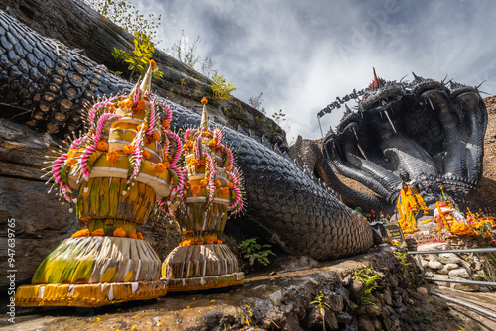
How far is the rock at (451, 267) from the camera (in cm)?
417.2
